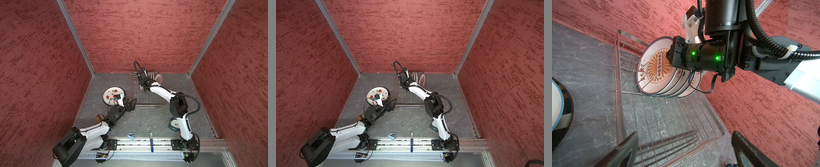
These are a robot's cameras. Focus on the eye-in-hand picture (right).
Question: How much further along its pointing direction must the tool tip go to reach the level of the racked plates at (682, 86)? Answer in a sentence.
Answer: The forward offset of the racked plates at (682, 86) from the gripper's fingertips along the approach axis is 21.6 cm.

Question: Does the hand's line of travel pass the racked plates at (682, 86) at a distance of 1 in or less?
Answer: nope

